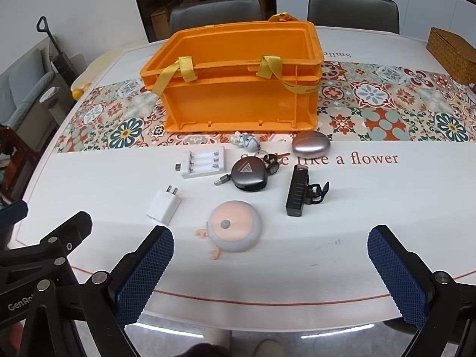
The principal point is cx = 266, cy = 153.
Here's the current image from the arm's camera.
**How is the white battery charger positioned relative to the camera? Give its x, y, z in mm, where the axes are x forward, y left, z up.**
(383, 113, -1)

**In mm, what is the displacement from the camera's optical center to the white plug adapter? Use the axes x forward, y left, z up.**
(320, 158, -61)

**Give three numbers, x, y, z, in mm: the position of the black clip light relative to the camera, with axes x forward, y left, z up.**
(316, -37, -40)

**In the camera's frame, with x forward, y left, z up, what is the (x, y, z) position of the pink-grey round gadget in mm?**
(283, 44, -82)

**Estimate where the small figurine is relative to the camera in 3D, returning x, y, z in mm with axes x forward, y left, z up.**
(383, 40, 34)

